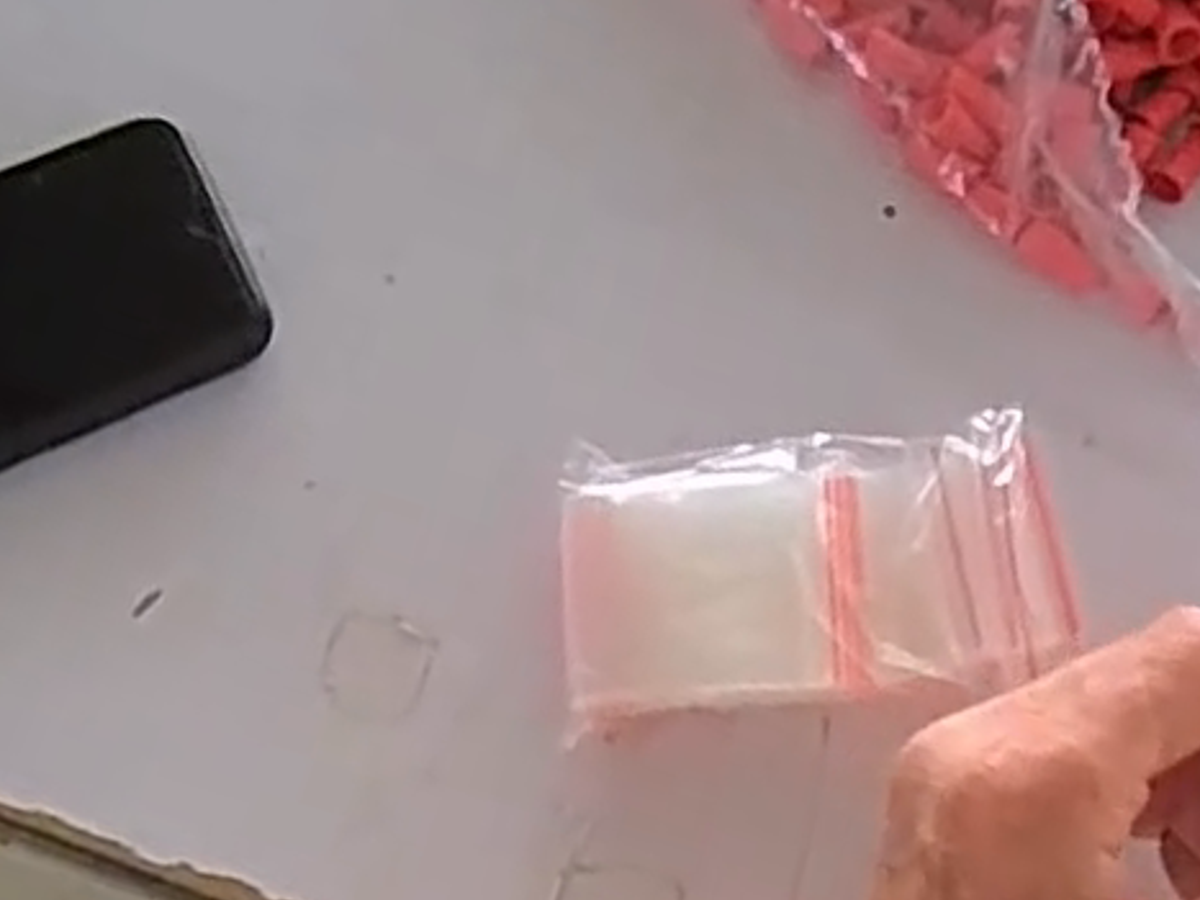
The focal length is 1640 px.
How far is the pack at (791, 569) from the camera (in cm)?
37.7
